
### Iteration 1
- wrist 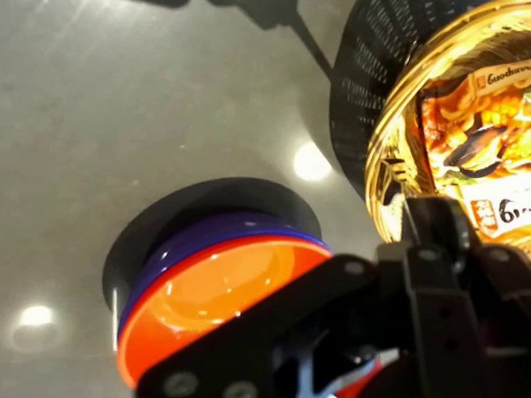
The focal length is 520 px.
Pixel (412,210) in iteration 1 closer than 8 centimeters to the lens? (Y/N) N

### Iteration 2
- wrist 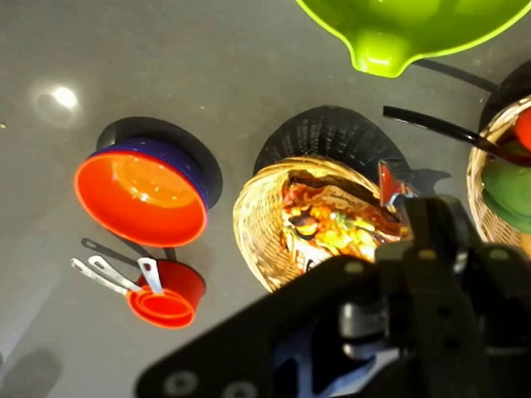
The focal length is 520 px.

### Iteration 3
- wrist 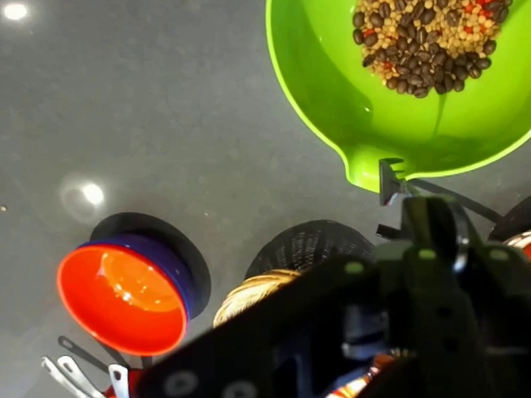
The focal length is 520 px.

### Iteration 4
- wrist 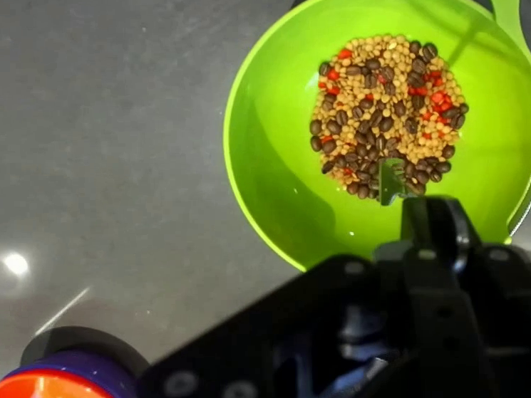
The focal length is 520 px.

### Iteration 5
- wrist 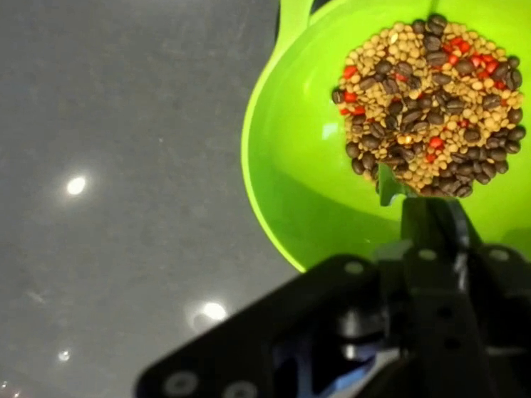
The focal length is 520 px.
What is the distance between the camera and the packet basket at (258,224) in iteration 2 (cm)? It's roughly 54.4 centimeters from the lens.

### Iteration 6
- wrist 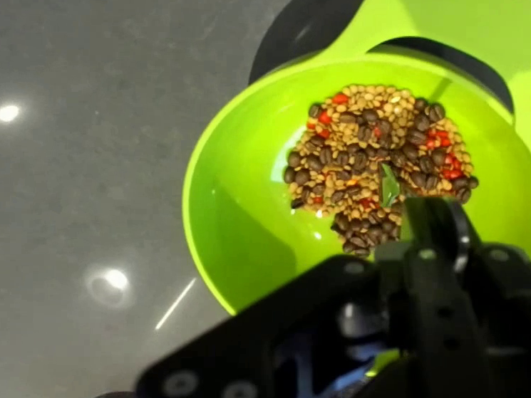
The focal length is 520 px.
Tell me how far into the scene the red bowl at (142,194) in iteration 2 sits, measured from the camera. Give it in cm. Maybe 62.0 centimeters.
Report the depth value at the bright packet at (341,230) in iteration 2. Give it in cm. Looks like 49.1 centimeters.
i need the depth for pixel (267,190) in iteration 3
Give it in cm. Depth: 49.6 centimeters.
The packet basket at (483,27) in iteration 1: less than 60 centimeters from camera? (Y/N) Y
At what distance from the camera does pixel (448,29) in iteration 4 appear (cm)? Somewhere near 31.2 centimeters.
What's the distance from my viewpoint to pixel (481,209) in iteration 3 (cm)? 42.2 centimeters, roughly.
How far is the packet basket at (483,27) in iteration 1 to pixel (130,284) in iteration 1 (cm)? Estimated: 26.0 centimeters.
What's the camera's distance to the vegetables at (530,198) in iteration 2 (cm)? Somewhere near 40.7 centimeters.
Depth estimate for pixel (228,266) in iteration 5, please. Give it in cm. It's about 43.6 centimeters away.
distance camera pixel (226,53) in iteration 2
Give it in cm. Maybe 48.7 centimeters.
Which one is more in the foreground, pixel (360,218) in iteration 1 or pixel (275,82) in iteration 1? Pixel (275,82) in iteration 1, I think.
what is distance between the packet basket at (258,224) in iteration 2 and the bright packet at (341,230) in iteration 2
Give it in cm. 9.4 centimeters or so.
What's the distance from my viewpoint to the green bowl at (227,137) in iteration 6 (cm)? Its depth is about 29.3 centimeters.
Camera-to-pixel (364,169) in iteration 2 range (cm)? I'd estimate 53.4 centimeters.
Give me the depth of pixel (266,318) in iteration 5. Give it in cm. About 10.3 centimeters from the camera.
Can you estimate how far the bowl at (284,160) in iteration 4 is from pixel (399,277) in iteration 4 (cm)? Around 25.9 centimeters.
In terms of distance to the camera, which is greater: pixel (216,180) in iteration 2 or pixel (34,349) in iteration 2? Pixel (34,349) in iteration 2 is deeper.
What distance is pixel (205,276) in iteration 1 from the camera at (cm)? About 34.2 centimeters.
